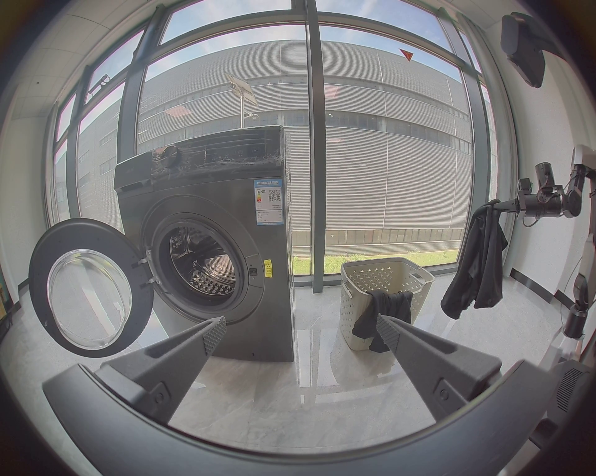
farther target (the spot at pixel (167, 267), the spot at pixel (303, 281))	the spot at pixel (303, 281)
more remote of the spot at pixel (198, 283) and the spot at pixel (431, 159)	the spot at pixel (431, 159)
the spot at pixel (230, 99) z-depth	32.4 in
camera range to the spot at pixel (393, 373)	19.3 in
